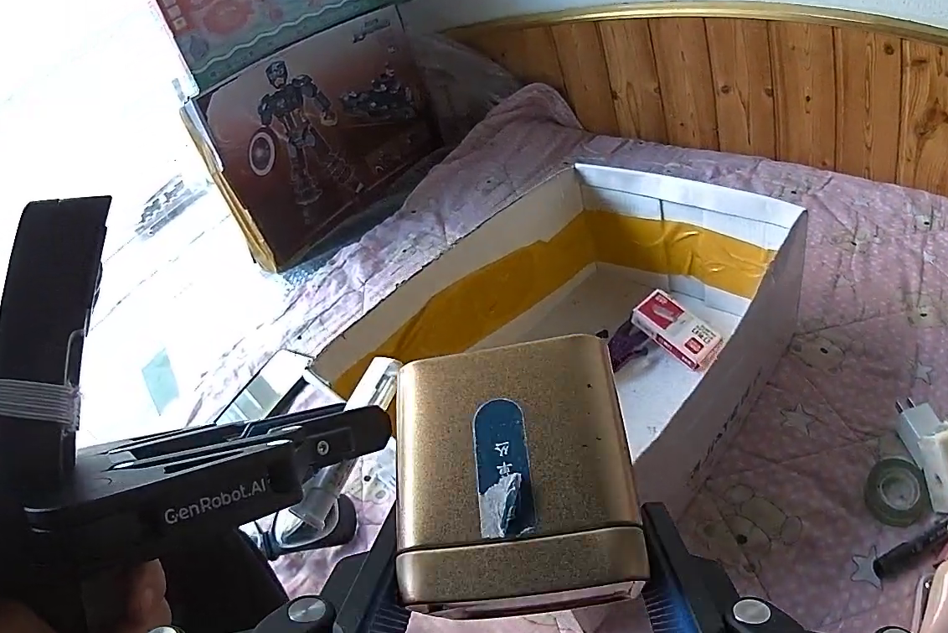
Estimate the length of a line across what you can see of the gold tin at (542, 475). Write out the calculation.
True span ≈ 4.4 cm
Edge pixels: (398, 498), (630, 462)
Span in the image = √((630 − 398)² + (498 − 462)²) = 235 px
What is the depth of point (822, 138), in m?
0.560
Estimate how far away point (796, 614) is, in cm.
24.8
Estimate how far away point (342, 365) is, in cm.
34.6
